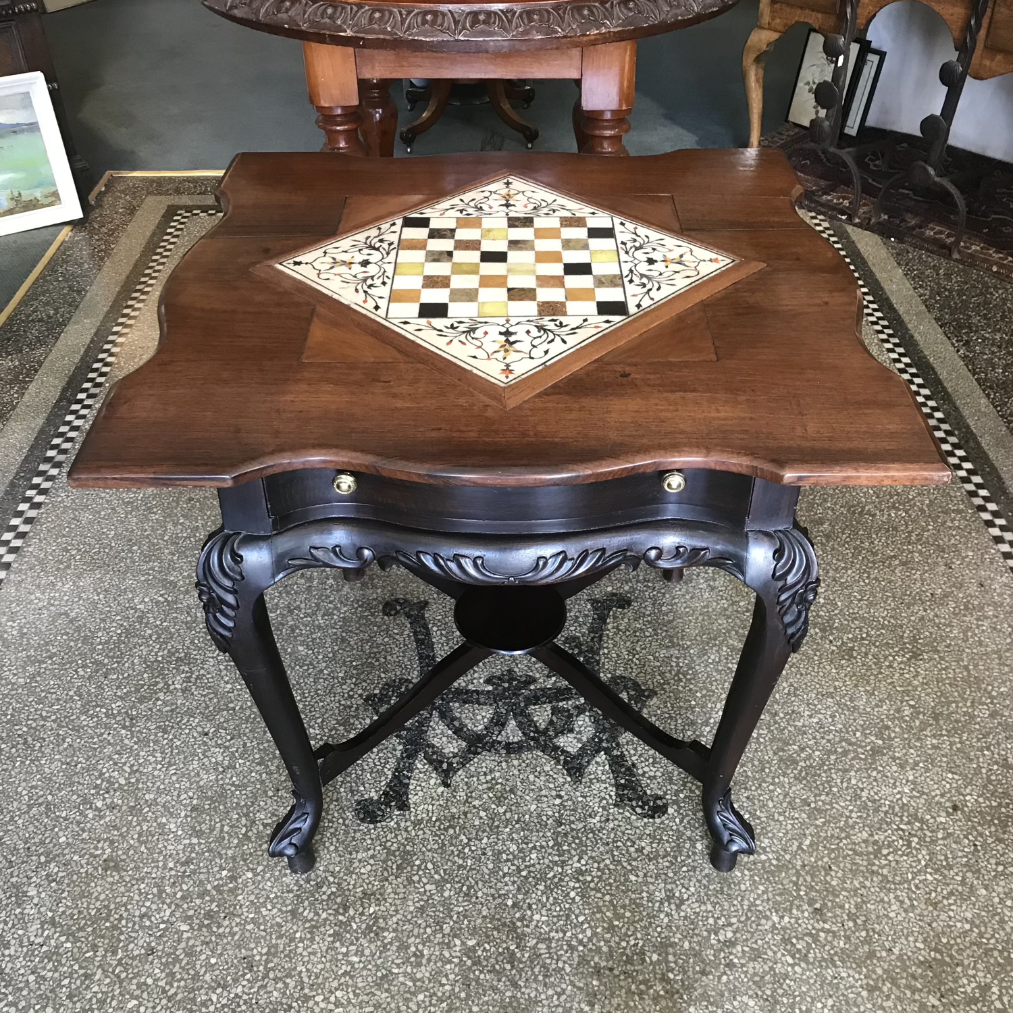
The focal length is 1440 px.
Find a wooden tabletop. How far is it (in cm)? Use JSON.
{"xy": [575, 429], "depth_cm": 153.9}
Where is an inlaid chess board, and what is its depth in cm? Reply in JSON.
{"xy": [510, 281], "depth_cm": 180.0}
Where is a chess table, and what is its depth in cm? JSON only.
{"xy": [508, 411], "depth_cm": 156.4}
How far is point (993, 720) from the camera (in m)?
2.136
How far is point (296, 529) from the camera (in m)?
1.614
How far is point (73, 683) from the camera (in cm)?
221.7
